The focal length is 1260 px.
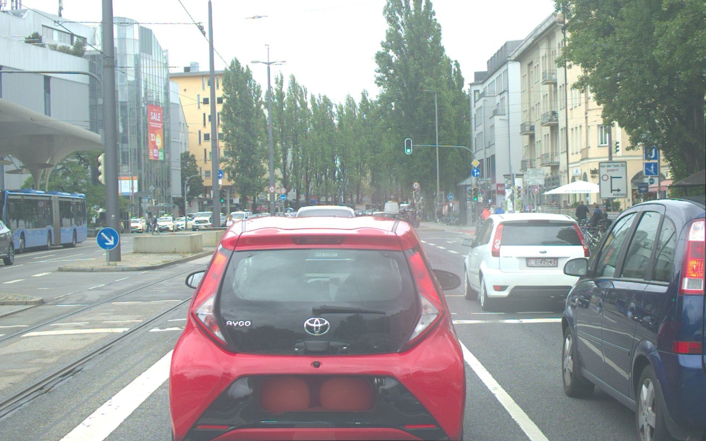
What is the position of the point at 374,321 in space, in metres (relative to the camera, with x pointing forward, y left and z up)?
(6.53, -0.12, -0.54)

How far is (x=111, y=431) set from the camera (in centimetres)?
846

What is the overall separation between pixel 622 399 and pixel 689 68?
32419 millimetres

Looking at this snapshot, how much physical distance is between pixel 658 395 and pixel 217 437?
106 inches

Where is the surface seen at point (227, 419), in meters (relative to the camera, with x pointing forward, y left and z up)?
(6.47, 0.63, -1.04)

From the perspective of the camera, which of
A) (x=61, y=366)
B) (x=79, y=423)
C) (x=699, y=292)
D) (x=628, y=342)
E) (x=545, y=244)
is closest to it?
(x=699, y=292)

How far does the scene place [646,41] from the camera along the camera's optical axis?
127 ft

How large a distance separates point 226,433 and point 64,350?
7367mm

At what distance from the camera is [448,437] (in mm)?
6412

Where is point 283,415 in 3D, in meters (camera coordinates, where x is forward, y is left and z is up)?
(6.45, 0.35, -1.02)

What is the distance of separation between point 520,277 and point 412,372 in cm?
1151

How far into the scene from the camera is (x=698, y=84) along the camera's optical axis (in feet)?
127

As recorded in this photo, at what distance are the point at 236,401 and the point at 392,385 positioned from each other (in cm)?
80

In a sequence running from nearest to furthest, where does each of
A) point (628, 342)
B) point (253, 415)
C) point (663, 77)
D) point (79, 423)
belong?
point (253, 415)
point (628, 342)
point (79, 423)
point (663, 77)

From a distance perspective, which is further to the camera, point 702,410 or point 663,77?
point 663,77

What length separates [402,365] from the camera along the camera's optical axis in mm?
6491

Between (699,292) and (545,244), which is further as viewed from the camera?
(545,244)

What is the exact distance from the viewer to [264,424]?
6408 mm

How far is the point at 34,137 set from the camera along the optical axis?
262ft

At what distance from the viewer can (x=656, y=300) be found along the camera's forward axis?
298 inches

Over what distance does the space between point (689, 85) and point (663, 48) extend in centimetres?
136

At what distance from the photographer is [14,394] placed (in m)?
10.2
